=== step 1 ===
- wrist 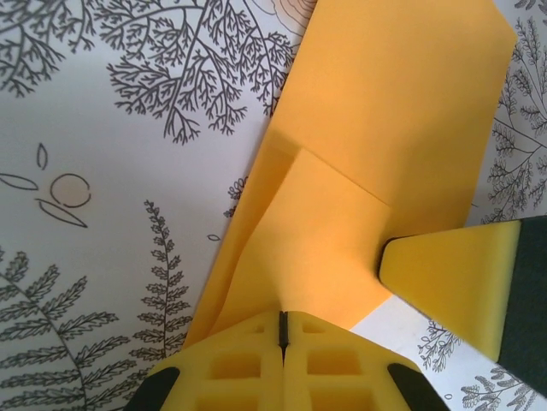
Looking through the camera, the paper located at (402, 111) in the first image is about 11.5cm away.
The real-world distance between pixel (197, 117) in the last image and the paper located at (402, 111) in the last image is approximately 7.2cm.
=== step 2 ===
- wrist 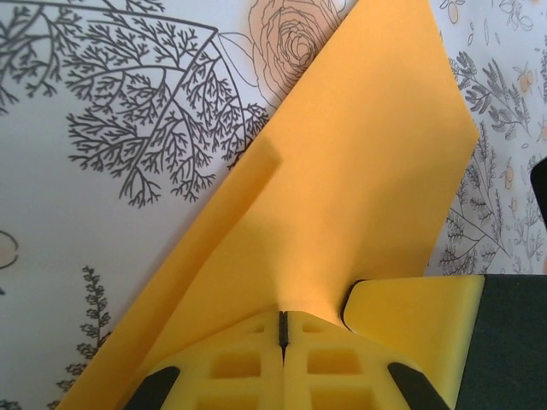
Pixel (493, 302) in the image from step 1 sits 8.1cm from the camera.
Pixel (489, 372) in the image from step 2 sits 7.9cm from the camera.
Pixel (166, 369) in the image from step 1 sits 6.3cm from the camera.
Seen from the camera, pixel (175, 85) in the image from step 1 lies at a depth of 7.9cm.
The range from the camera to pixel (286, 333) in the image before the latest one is 7.6cm.
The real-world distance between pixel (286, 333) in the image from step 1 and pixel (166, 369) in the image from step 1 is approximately 2.7cm.
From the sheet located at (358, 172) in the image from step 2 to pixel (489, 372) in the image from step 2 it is 6.6cm.
